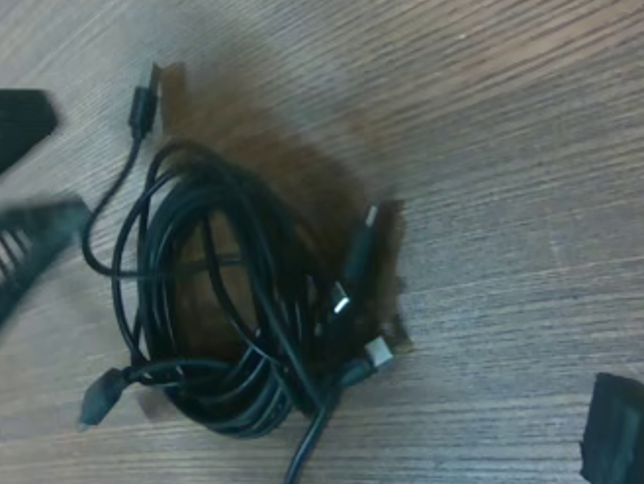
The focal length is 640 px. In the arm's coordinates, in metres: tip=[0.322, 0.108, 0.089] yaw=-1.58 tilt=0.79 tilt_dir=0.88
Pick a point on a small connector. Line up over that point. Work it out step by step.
Small connector: at (141, 114)
Spot straight below the gripper: (521, 314)
Error right in the image: about -0.159 m
Error up in the image: about 0.066 m
Image right, in the arm's axes = (cos(yaw), sin(yaw)) = (cos(-1.58), sin(-1.58)) = (-0.009, -1.000)
Image up, in the arm's axes = (-sin(yaw), cos(yaw)) = (1.000, -0.009)
Move = error right * image right + error up * image up = -0.159 * (-0.009, -1.000) + 0.066 * (1.000, -0.009) = (0.067, 0.158) m
Target = tip + move = (0.322, 0.108) + (0.067, 0.158) = (0.389, 0.266) m
Distance to move = sqrt(0.067^2 + 0.158^2) = 0.172 m
Lined up already (within 0.02 m)? 0.172 >= 0.02, so no
